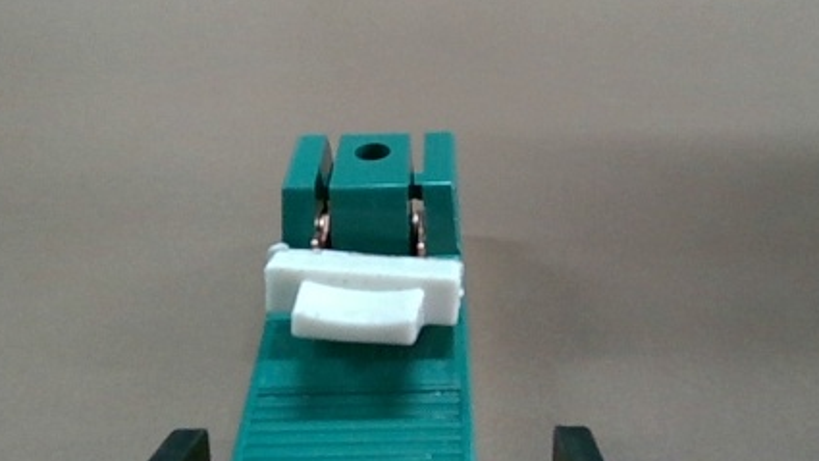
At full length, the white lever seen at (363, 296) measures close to 0.037 m.
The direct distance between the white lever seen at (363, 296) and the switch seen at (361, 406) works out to 0.020 m.
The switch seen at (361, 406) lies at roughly 0.139 m from the camera.
